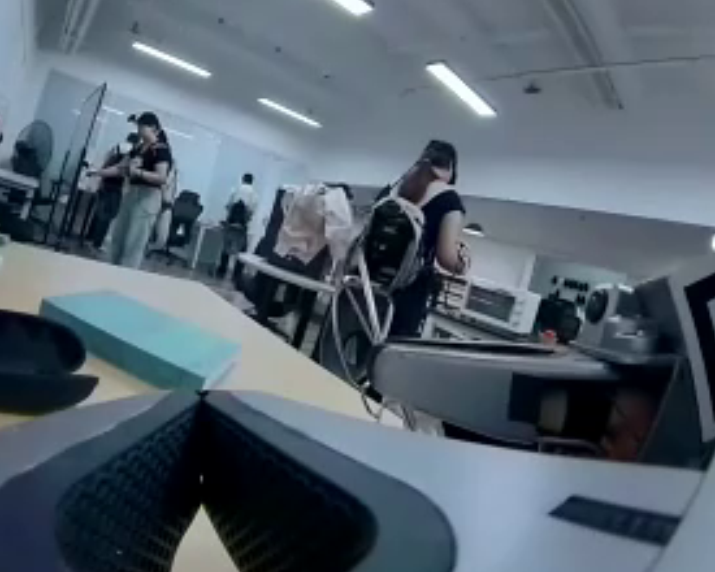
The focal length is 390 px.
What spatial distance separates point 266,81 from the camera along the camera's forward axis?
516.3cm

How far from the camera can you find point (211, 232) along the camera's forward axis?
4964 millimetres

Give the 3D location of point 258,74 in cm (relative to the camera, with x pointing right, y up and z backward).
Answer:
(-127.7, 307.2, -507.2)

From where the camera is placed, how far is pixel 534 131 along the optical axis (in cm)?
533.2

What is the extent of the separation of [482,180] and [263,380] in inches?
214.85

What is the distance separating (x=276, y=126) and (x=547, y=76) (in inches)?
143.49

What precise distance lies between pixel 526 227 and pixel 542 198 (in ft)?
1.60

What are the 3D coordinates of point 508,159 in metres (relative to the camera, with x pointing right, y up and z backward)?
(2.121, 1.609, -5.426)

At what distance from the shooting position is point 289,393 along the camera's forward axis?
58.5 cm

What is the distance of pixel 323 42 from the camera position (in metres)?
4.76

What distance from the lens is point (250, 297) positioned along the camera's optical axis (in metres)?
3.18

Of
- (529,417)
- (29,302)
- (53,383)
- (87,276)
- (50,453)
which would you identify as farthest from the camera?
(87,276)

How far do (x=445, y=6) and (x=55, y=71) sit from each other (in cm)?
493.4

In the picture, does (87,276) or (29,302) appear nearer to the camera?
(29,302)

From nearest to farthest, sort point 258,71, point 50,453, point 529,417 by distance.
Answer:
point 50,453 → point 529,417 → point 258,71

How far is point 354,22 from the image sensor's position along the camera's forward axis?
13.887 feet

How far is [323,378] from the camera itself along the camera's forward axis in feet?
2.35

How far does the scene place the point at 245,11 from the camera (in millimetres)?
4137

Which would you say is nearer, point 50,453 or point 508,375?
point 50,453

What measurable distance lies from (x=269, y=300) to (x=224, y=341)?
102.42 inches

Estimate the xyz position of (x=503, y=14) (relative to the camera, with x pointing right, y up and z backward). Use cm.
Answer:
(171.8, 264.8, -365.7)

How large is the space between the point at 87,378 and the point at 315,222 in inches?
84.64

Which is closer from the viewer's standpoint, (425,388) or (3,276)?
(425,388)
